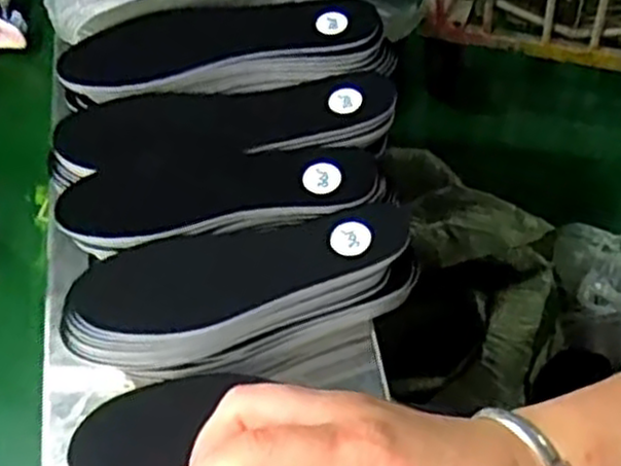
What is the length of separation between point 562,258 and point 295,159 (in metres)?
0.92

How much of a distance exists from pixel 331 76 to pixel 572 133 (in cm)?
125.0

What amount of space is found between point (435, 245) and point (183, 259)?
571mm

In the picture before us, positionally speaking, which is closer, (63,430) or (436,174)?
(63,430)

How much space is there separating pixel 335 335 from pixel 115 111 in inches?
11.02

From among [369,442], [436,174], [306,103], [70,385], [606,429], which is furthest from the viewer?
[436,174]

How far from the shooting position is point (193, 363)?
55.5 centimetres

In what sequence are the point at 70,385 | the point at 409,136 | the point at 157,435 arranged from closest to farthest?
the point at 157,435
the point at 70,385
the point at 409,136

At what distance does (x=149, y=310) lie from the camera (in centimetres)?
62.5

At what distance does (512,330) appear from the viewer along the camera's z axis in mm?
1057

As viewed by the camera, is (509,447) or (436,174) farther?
(436,174)

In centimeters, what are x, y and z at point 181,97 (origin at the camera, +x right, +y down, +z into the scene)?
(-10.6, -11.3, 68.6)

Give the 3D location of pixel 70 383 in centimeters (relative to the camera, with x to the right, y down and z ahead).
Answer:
(-17.0, 10.8, 58.9)

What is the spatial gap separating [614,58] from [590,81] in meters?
0.09

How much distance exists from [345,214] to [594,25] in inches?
48.08

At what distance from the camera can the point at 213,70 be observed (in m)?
0.69

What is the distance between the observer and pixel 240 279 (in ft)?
2.03

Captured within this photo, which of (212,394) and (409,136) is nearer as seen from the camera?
(212,394)

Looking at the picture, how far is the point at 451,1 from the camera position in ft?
5.37

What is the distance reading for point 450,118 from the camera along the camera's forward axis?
1.85 meters

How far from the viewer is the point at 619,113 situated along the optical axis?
170.5 centimetres

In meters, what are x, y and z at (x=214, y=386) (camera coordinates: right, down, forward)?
(-0.062, 0.101, 0.531)

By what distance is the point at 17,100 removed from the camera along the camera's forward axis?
32.69 inches
